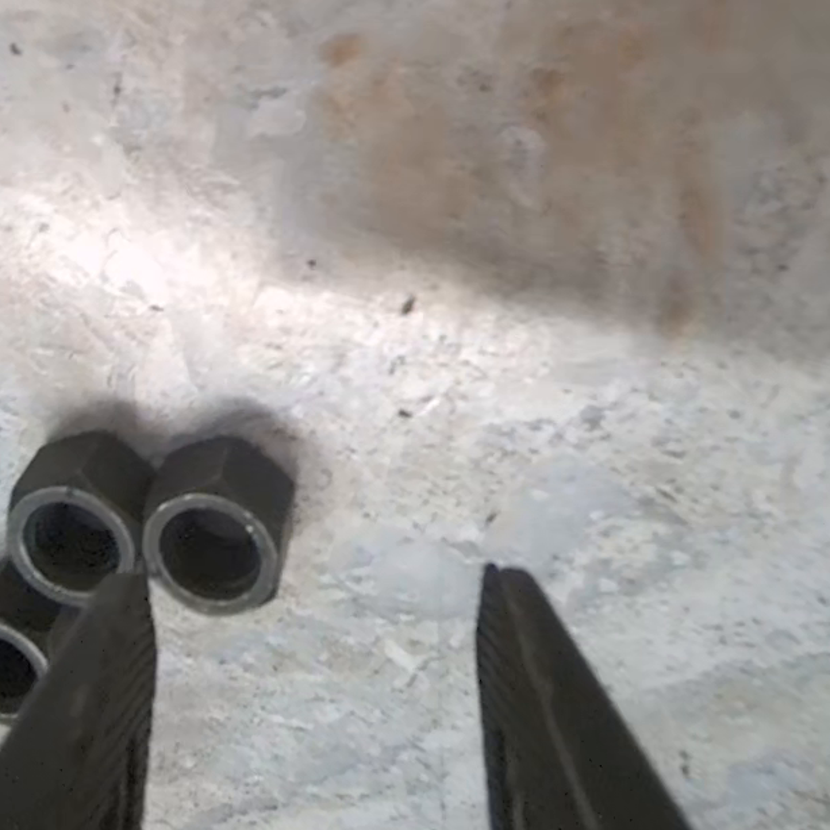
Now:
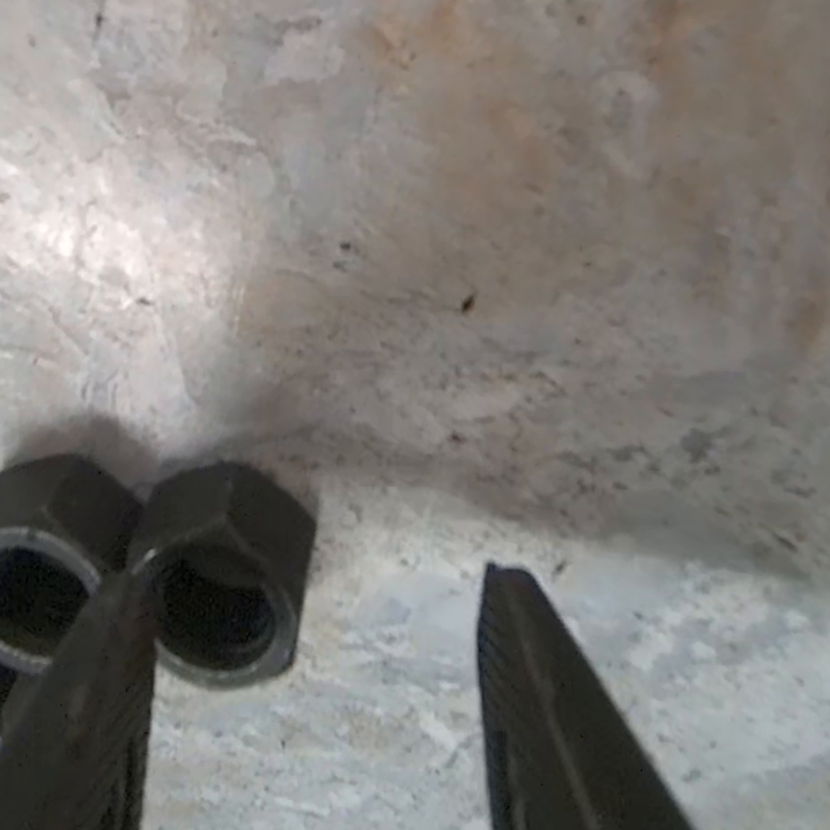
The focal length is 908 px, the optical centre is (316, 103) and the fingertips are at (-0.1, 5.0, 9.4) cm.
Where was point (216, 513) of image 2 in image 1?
[214, 478]
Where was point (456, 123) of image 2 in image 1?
[393, 167]
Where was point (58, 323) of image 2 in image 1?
[88, 326]
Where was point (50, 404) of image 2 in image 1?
[83, 391]
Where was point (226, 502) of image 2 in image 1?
[223, 469]
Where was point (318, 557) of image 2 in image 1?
[297, 512]
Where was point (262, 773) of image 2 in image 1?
[259, 695]
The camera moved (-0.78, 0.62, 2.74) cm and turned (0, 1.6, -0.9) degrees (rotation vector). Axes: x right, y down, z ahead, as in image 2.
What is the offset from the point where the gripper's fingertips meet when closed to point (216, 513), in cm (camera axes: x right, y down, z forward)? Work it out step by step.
Same point in image 1: (214, 478)
Lens distortion: small, but non-square pixels can throw off triangulation
Estimated depth ≈ 10.4 cm
Right of the camera ≈ -1.1 cm
Down from the camera ≈ 4.4 cm
From the fingertips = (right, down, depth) - fingertips = (-1.1, 4.4, 10.4) - (-0.1, 5.0, 9.4) = (-1.0, -0.6, 1.0) cm
Is that point where the fingertips would close? maybe
